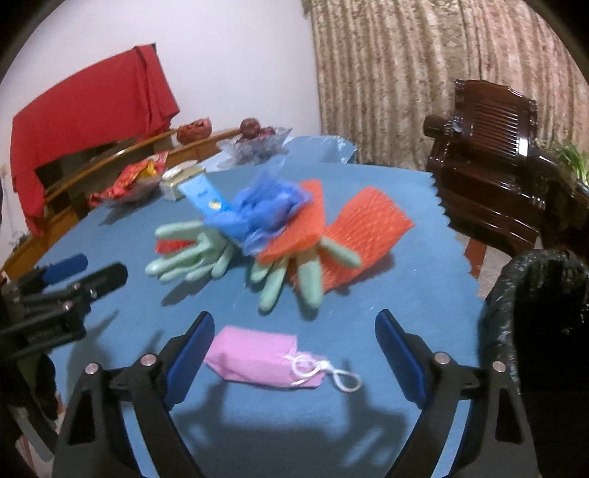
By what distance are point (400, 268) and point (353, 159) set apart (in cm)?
95.1

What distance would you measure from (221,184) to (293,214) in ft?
1.281

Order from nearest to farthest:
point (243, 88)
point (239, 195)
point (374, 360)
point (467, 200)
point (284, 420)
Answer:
point (284, 420) → point (374, 360) → point (239, 195) → point (467, 200) → point (243, 88)

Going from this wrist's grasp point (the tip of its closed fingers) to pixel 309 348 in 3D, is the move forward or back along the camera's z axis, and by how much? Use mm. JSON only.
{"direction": "forward", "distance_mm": 48}

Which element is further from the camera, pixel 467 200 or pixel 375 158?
pixel 375 158

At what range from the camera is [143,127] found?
0.968 meters

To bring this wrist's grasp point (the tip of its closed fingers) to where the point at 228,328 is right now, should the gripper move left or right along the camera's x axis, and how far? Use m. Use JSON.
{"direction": "left", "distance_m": 0.058}

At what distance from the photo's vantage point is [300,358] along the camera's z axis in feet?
0.490

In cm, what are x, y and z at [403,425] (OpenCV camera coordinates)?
(7.6, 12.2, 10.9)

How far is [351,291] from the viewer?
22.1 centimetres

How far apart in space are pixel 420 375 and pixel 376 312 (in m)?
0.139

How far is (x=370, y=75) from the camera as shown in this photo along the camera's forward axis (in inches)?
64.47

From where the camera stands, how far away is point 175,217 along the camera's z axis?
44.3 centimetres

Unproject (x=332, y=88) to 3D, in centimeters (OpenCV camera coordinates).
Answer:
(42.2, -182.0, 202.7)

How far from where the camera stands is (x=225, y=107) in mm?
1583

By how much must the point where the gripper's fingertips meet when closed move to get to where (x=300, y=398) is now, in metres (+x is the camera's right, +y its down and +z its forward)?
(0.003, 0.072, 0.012)

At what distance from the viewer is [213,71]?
1338mm

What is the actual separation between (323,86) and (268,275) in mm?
2690

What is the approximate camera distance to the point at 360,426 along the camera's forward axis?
0.116m

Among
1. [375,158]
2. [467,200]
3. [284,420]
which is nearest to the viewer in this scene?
[284,420]

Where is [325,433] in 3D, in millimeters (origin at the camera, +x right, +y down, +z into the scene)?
(21, 125, 116)

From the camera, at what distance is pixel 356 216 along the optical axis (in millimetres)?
239

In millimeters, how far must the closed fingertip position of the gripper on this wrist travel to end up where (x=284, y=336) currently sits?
48

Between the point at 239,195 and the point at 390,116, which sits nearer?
the point at 239,195

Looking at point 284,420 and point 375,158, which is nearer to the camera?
point 284,420

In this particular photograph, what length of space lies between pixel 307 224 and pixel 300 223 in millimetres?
12

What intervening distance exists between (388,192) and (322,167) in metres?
0.189
